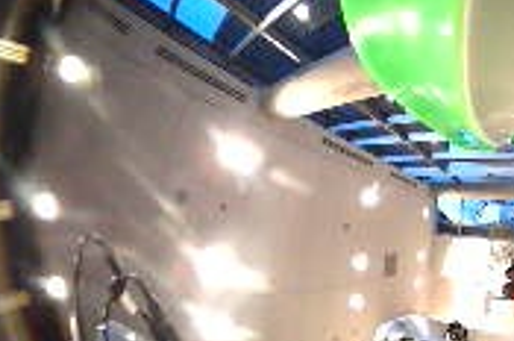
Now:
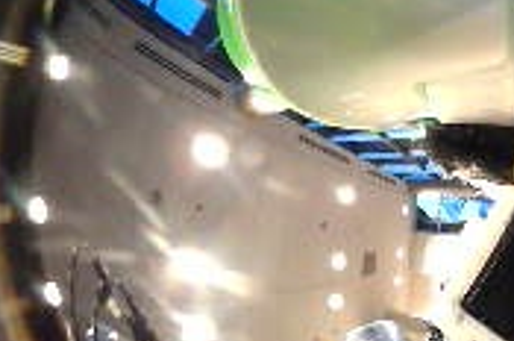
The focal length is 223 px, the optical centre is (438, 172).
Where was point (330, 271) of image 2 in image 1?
[352, 272]
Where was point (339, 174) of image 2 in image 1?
[362, 177]
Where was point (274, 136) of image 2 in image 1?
[298, 139]
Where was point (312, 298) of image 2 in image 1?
[334, 297]
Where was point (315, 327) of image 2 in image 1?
[335, 326]
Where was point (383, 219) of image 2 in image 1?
[405, 221]
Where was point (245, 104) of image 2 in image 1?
[269, 107]
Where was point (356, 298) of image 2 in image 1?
[377, 298]
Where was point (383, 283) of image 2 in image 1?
[403, 284]
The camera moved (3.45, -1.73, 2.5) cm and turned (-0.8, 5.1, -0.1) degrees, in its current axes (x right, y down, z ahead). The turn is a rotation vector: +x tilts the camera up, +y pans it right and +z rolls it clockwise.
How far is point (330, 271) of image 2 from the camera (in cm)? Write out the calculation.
Match in image 1: (352, 272)
Lens distortion: too large to triangulate
Depth: about 390.7 cm
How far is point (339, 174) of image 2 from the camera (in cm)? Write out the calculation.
Match in image 1: (362, 177)
Lens distortion: small
Corrected for the turn = (362, 177) rotated by (0.8, -5.1, 0.1) degrees = (339, 174)
Disparity in x = 339 - 339 = 0 px, too small to triangulate
Depth: about 441.9 cm
